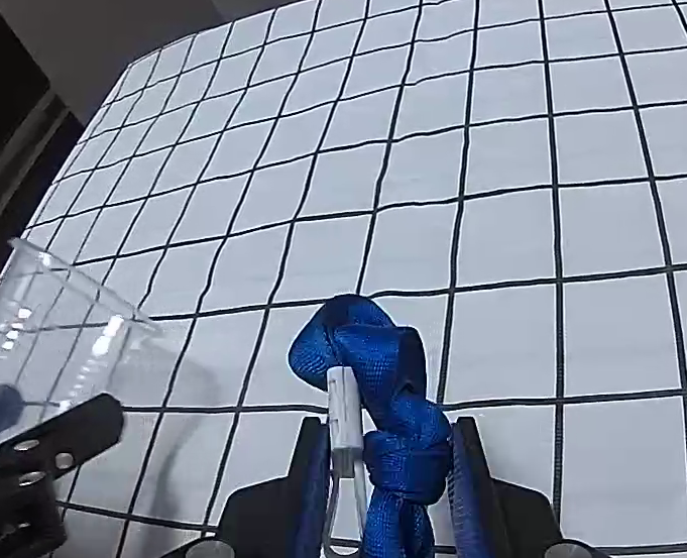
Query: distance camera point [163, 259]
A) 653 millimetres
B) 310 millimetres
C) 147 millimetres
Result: B
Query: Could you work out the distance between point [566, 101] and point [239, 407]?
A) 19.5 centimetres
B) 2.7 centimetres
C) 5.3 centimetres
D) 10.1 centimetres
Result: A
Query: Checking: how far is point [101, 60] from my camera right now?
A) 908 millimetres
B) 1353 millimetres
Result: A
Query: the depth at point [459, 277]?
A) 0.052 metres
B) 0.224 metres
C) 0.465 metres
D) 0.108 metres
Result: B
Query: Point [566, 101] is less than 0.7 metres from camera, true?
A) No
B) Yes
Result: B
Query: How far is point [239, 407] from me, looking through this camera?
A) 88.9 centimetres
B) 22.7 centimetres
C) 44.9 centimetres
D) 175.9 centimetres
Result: B
